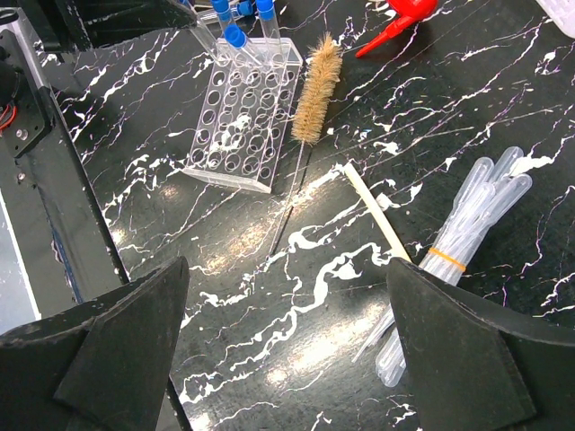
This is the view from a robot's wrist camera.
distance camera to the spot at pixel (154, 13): 246 millimeters.
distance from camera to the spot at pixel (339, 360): 282 millimeters.
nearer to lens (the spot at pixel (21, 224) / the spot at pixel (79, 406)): The spot at pixel (79, 406).
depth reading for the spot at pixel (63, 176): 423 millimeters.
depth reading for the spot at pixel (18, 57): 481 millimeters.
